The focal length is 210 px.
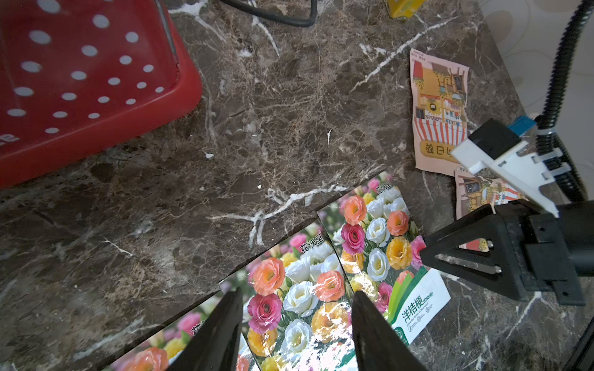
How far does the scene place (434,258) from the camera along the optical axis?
0.223m

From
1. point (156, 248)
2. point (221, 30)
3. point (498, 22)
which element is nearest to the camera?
point (156, 248)

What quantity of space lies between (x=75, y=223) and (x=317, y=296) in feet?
0.724

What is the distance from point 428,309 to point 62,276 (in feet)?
1.199

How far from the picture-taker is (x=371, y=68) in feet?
0.936

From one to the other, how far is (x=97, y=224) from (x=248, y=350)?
0.164 m

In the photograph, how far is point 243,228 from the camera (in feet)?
0.671

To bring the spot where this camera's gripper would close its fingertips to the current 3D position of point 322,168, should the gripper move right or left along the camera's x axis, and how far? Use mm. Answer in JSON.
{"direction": "right", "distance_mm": 32}

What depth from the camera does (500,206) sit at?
0.212 metres

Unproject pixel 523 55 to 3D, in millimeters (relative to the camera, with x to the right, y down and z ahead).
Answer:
(449, -238, 409)

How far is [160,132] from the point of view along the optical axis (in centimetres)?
19.5

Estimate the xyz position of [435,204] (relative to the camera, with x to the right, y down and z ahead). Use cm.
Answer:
(19.4, 2.5, 28.6)

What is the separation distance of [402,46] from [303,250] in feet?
1.025

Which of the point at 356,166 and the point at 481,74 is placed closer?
the point at 356,166

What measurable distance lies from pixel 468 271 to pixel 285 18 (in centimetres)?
32.8

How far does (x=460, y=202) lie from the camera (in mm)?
296

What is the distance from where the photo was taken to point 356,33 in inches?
11.26

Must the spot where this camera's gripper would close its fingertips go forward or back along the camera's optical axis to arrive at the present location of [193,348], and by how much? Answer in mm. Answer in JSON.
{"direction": "back", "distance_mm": 32}

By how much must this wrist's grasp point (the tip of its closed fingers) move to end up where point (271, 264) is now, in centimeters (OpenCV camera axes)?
(-2.3, 2.3, 11.1)

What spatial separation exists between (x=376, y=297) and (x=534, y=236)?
0.145 m

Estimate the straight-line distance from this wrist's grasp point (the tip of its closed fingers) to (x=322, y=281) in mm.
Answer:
134

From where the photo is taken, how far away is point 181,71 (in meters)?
0.169

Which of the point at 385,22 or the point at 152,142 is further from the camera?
the point at 385,22

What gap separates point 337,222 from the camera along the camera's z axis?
234 millimetres

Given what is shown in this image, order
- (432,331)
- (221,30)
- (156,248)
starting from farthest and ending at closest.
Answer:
(432,331) → (221,30) → (156,248)

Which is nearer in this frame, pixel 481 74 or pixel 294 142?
pixel 294 142

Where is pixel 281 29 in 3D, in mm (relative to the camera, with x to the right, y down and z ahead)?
(-17, -175, 251)
